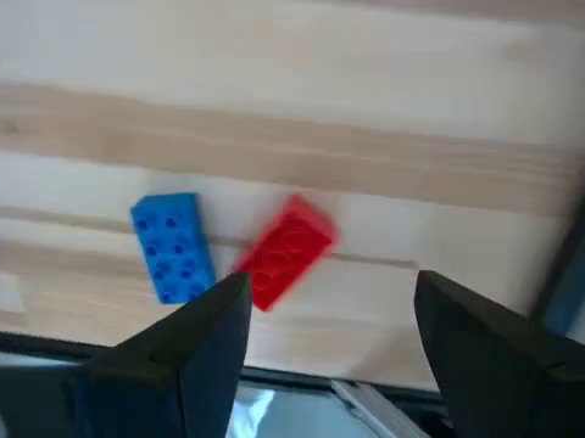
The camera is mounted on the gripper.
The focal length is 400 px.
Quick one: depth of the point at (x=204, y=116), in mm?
Maybe 208 mm.
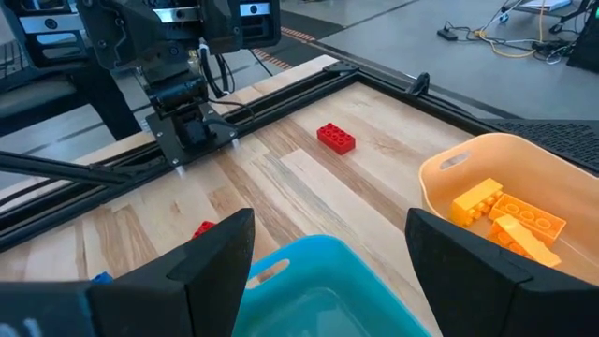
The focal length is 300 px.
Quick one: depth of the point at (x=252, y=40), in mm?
Maybe 278 mm.
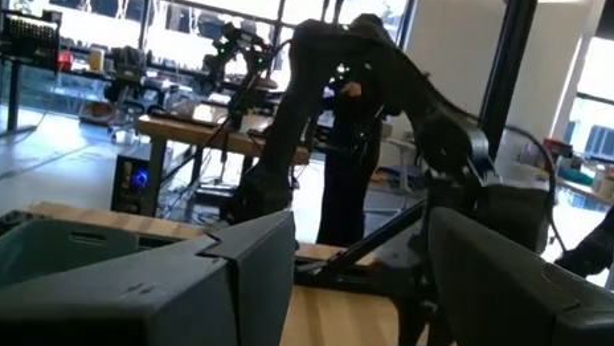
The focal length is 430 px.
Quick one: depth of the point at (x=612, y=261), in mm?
Maybe 735 mm.
